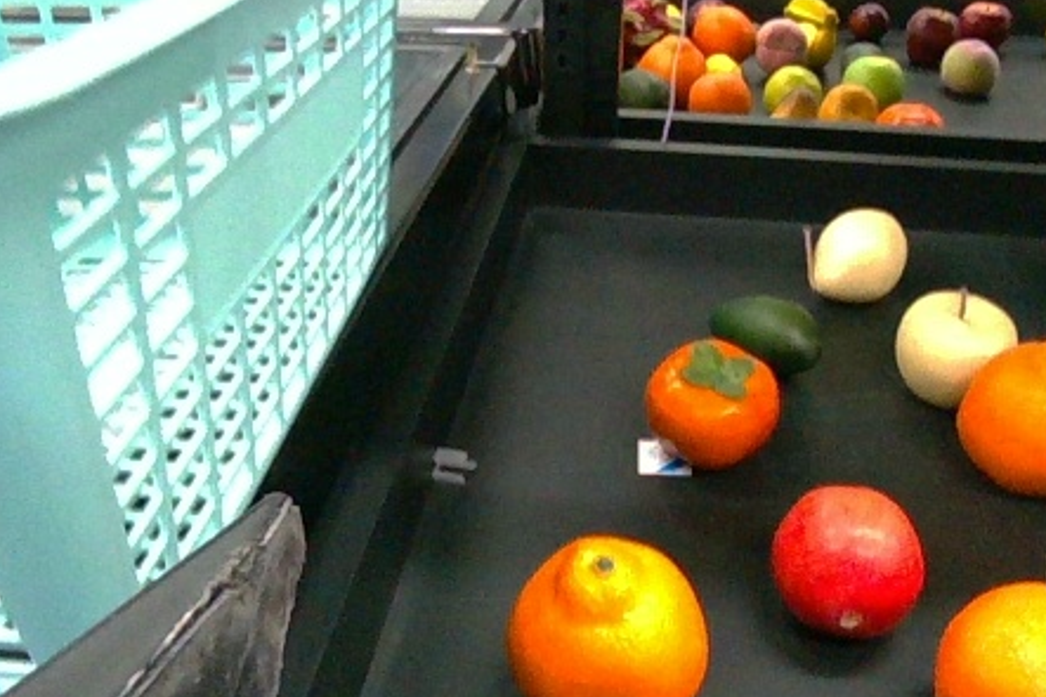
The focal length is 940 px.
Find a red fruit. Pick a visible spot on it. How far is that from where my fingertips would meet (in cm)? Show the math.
Where the fingertips would meet: at (674, 535), depth ≈ 10.2 cm
Red fruit: at (851, 561), depth ≈ 49.0 cm
Forward = object depth − fingertip depth = 49.0 − 10.2 = 38.8 cm
Right of the fingertips ≈ 12.7 cm
Down from the fingertips ≈ 9.6 cm
Straight-line distance = √(forward² + right² + down²) = √(38.8² + 12.7² + 9.6²) = 41.9 cm
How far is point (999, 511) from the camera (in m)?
0.610
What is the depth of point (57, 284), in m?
0.207
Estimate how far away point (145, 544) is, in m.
0.281
